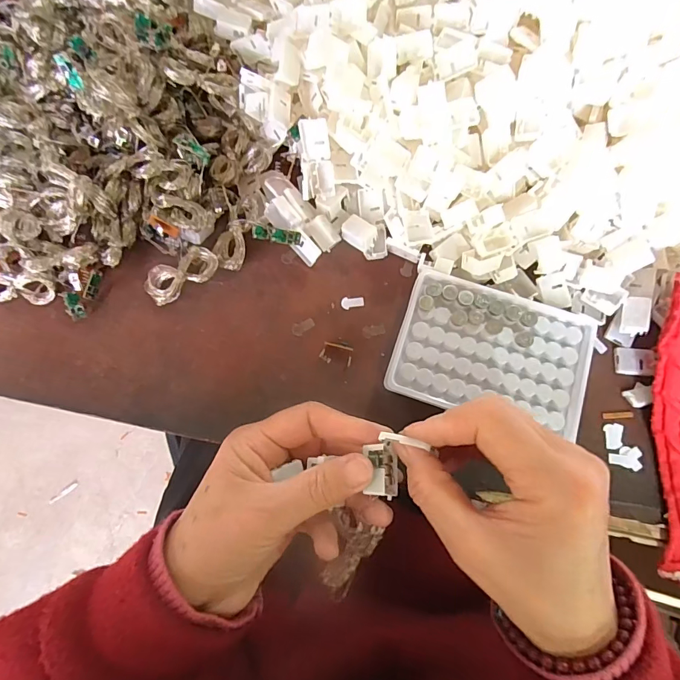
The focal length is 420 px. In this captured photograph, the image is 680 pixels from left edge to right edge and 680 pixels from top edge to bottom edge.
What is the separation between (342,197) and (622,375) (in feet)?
0.828

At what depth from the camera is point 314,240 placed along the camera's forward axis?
325mm

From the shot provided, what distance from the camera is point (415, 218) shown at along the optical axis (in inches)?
12.20

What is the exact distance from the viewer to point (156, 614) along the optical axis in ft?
0.620

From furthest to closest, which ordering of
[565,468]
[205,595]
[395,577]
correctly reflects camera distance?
1. [395,577]
2. [205,595]
3. [565,468]

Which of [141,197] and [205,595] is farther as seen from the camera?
[141,197]

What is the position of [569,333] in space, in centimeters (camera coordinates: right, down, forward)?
(16.6, -0.5, 30.2)

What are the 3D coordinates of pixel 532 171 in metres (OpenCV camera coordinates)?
(0.142, -0.124, 0.307)

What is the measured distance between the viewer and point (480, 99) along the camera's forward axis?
30.3cm

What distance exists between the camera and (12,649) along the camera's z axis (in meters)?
0.192

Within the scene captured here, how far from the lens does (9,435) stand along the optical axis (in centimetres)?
101.0

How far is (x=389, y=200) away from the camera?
1.056 ft

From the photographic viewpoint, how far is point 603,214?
310 millimetres

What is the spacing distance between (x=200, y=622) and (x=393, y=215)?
0.280 metres

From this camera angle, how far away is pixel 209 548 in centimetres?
19.5

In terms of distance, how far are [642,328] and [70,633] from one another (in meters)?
0.386

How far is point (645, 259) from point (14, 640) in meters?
0.436

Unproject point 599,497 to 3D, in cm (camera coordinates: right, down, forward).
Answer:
(10.2, 6.2, 16.5)

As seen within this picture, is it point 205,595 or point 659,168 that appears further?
point 659,168

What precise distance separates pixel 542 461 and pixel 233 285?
0.251 meters

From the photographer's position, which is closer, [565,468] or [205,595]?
[565,468]

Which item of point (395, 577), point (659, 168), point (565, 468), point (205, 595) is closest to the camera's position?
point (565, 468)

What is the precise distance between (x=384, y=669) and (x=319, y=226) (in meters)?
0.337
